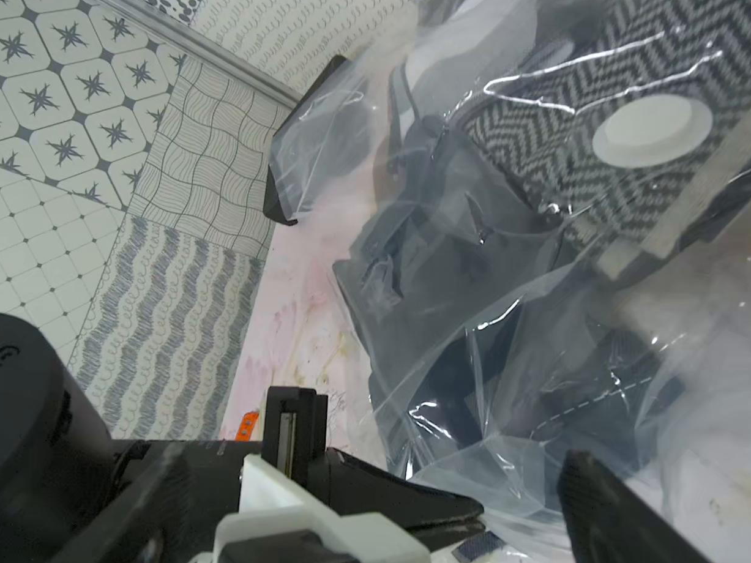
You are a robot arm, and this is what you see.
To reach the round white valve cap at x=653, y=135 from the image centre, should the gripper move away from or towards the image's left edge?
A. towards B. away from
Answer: B
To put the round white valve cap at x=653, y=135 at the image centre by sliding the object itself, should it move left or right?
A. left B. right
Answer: A
